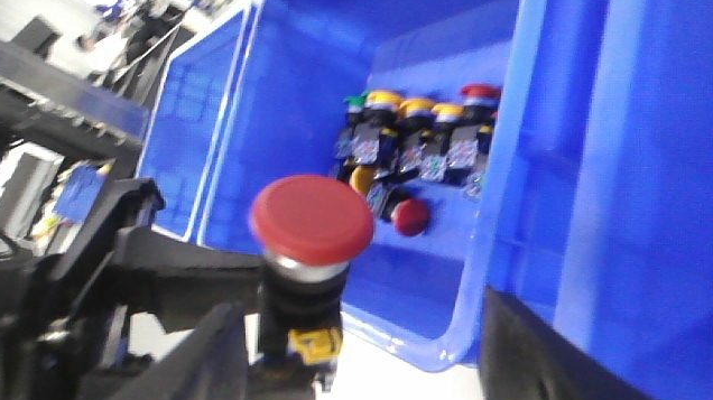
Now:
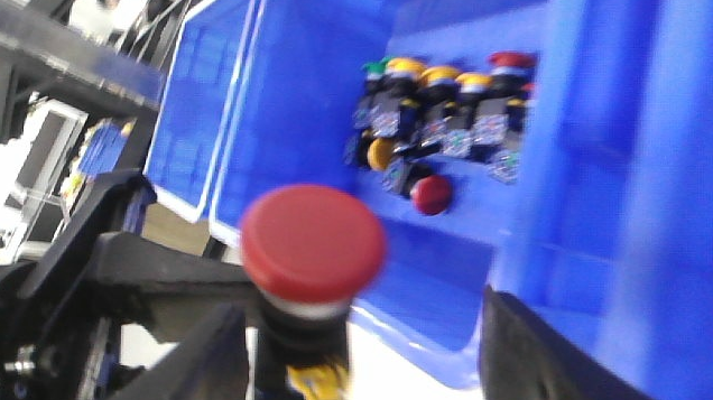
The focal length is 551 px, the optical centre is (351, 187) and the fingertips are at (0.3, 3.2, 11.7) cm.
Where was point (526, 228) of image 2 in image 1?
[493, 225]
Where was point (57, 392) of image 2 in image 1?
[79, 369]
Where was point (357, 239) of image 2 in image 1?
[350, 215]
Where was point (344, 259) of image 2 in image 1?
[344, 229]
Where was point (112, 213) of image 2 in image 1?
[125, 217]
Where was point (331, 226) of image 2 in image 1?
[332, 205]
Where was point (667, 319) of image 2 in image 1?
[606, 291]
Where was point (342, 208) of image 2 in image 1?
[337, 192]
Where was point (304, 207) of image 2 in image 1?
[309, 191]
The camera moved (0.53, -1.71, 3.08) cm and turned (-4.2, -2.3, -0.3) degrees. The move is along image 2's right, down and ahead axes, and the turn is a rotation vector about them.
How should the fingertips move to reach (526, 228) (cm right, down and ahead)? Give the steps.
Same point in image 1: (493, 225)
Lens distortion: small
Corrected for the turn = (493, 225) rotated by (4.2, 2.3, 0.3) degrees = (516, 186)
Disparity in y = 186 - 228 = -42 px
Pixels from centre = 186 - 187 = -1 px
Depth = (focal length * move down - pixels from centre * move ahead) / disparity = (551 * (-1.71) - (-1) * 3.08) / (-42) = (-942.21 - (-3.08)) / (-42) = -939.13 / (-42) = 22.4 cm
Right of the camera = (x - centre x) * depth / focal length = (526 - 351) * 22.4 / 551 = 7.1 cm
Down from the camera = (y - centre y) * depth / focal length = (228 - 187) * 22.4 / 551 = 1.7 cm
Offset = (right, down, depth) - fingertips = (7.1, 1.7, 22.4) - (0.3, 3.2, 11.7) = (6.8, -1.5, 10.7) cm
Between the fingers? no
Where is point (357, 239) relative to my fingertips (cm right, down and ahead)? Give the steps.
Same point in image 1: (350, 215)
Lens distortion: small
Corrected for the turn = (350, 215) rotated by (4.2, 2.3, 0.3) degrees = (372, 175)
Disparity in y = 175 - 239 = -64 px
Pixels from centre = 175 - 187 = -12 px
Depth = (focal length * move down - pixels from centre * move ahead) / disparity = (551 * (-1.71) - (-12) * 3.08) / (-64) = (-942.21 - (-36.96)) / (-64) = -905.25 / (-64) = 14.1 cm
Right of the camera = (x - centre x) * depth / focal length = (357 - 351) * 14.1 / 551 = 0.2 cm
Down from the camera = (y - centre y) * depth / focal length = (239 - 187) * 14.1 / 551 = 1.3 cm
Offset = (right, down, depth) - fingertips = (0.2, 1.3, 14.1) - (0.3, 3.2, 11.7) = (-0.1, -1.9, 2.4) cm
Between the fingers? no
